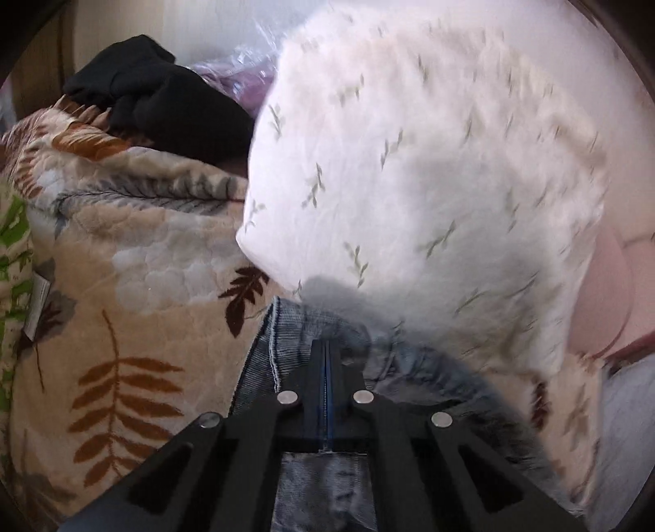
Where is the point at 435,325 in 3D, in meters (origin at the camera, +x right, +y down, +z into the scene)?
(0.077, 0.030, 0.159)

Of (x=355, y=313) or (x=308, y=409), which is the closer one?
(x=308, y=409)

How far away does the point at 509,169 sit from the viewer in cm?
12.0

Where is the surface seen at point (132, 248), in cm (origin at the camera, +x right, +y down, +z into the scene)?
(-16.1, -2.8, 16.6)

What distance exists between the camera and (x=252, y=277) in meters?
0.203

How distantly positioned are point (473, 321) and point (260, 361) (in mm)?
144

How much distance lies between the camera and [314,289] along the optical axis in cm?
16.9

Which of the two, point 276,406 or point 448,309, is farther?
point 448,309

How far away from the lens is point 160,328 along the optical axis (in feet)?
0.511

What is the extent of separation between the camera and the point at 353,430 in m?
0.067

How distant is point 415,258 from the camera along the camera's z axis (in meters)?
0.142

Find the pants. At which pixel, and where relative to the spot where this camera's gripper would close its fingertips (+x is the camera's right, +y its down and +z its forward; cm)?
(283,339), offset (-2.1, -0.4, 0.0)

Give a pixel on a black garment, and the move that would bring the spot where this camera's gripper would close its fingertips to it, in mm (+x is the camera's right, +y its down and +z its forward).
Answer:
(163,97), offset (-145, -202, 17)

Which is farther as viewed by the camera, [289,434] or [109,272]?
[109,272]

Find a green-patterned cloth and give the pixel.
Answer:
(12, 237)

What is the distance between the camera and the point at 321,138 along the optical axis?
0.134m

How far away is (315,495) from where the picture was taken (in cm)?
10.9

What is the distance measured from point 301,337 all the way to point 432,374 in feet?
0.276

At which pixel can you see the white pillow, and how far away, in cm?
[430, 176], 12.5 cm

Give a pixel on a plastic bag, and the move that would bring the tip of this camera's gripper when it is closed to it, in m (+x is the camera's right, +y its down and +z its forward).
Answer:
(241, 73), offset (-0.090, -0.264, 0.066)

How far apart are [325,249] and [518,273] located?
0.431 feet

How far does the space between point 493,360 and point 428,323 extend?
116 mm
